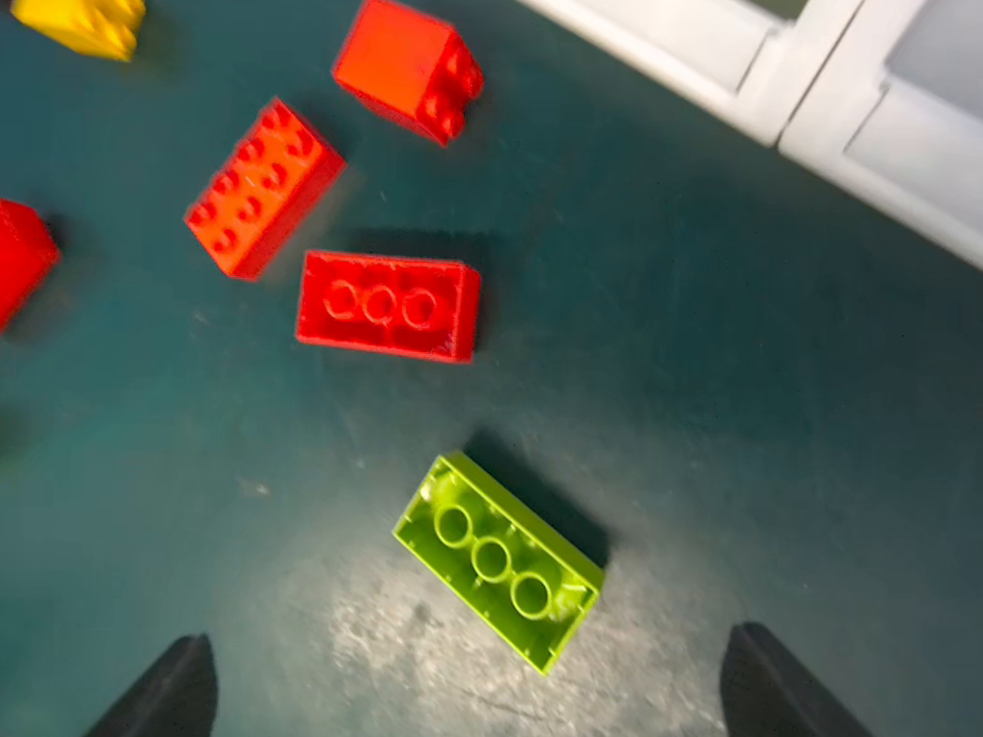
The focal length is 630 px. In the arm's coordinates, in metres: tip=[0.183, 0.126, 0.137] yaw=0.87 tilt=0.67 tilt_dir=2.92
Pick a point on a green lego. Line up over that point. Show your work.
Green lego: at (511, 568)
Going straight down, the gripper lands at: (568, 506)
Error right in the picture ≈ -0.016 m
Error up in the picture ≈ -0.016 m
Picture right, in the arm's axes = (cos(yaw), sin(yaw)) = (cos(0.87), sin(0.87)) = (0.645, 0.764)
Picture up, in the arm's axes = (-sin(yaw), cos(yaw)) = (-0.764, 0.645)
Move = error right · picture right + error up · picture up = -0.016 · (0.645, 0.764) + (-0.016) · (-0.764, 0.645) = (0.002, -0.023) m
Goal = tip + move = (0.183, 0.126) + (0.002, -0.023) = (0.185, 0.103) m
Length of the move = √(0.002² + (-0.023)²) = 0.023 m
Lined up before the move (within 0.02 m)? 0.023 ≥ 0.02, so no
